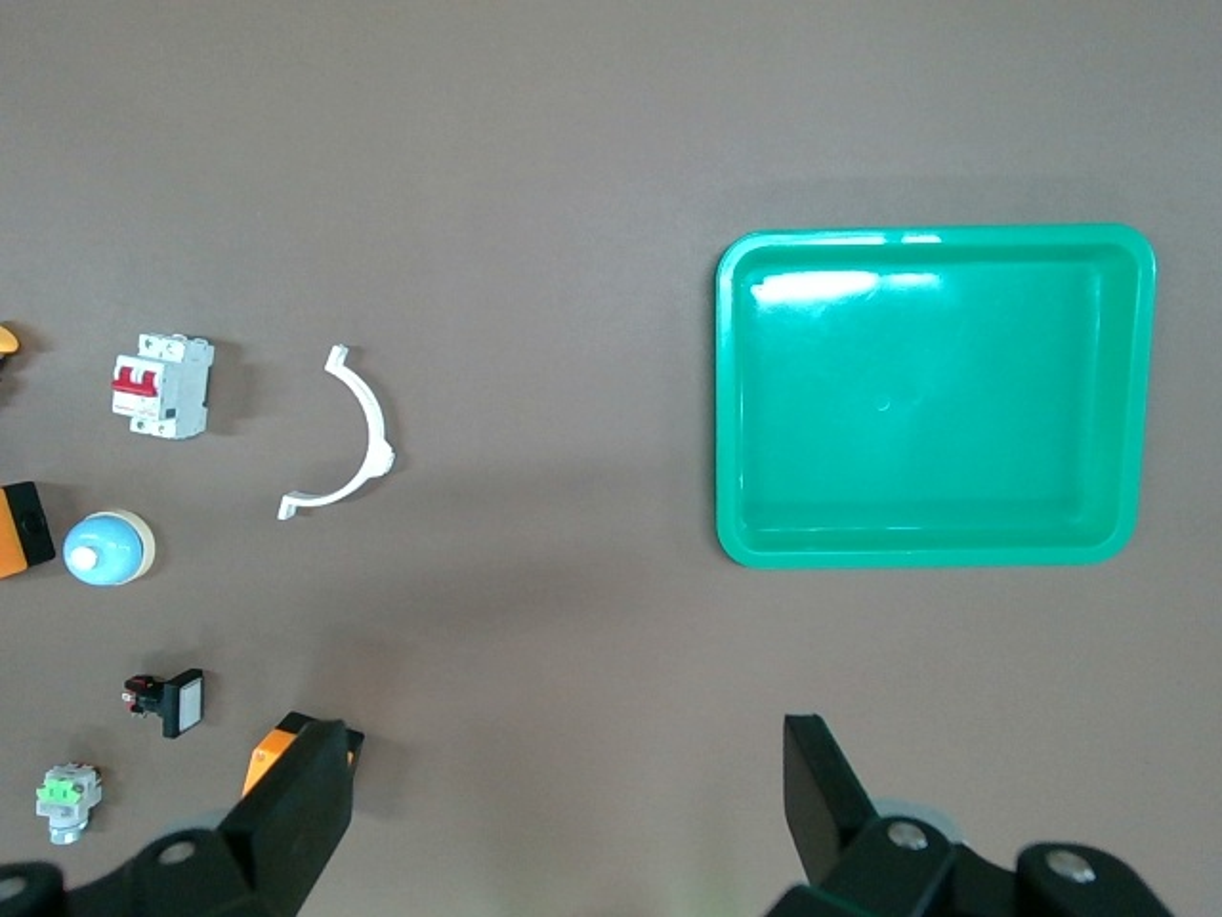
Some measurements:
Would it be wrong to call the white rectangular circuit breaker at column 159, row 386 the larger one compared with the green plastic tray at column 930, row 390?
Yes

Which would be more likely to stick out past the edges of a small coaster if placed on it, the white rectangular circuit breaker or the green plastic tray at column 930, row 390?
The green plastic tray

Using clock directions with 12 straight ahead, is the white rectangular circuit breaker nearer 9 o'clock or 3 o'clock for someone in front of the camera facing it?
3 o'clock

